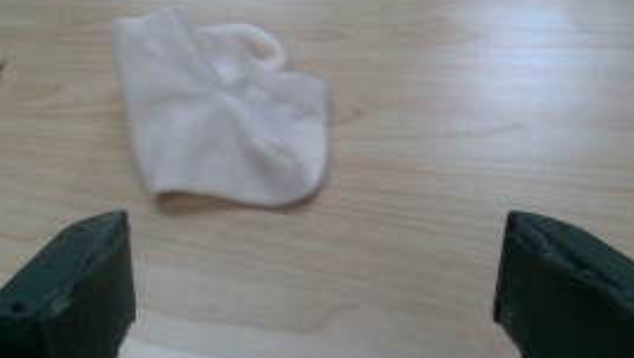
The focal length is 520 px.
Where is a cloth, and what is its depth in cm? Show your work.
Position in the image: (227, 113)
Endpoints: (127, 106), (327, 106)
Apparent span = 327 - 127 = 200 px
True span: about 9.0 cm
Distance = focal length * true span / apparent span = 520 * 9.0 / 200 = 23.4 cm
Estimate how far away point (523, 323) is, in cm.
8.9
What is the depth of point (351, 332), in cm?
17.0
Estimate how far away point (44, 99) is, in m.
0.282
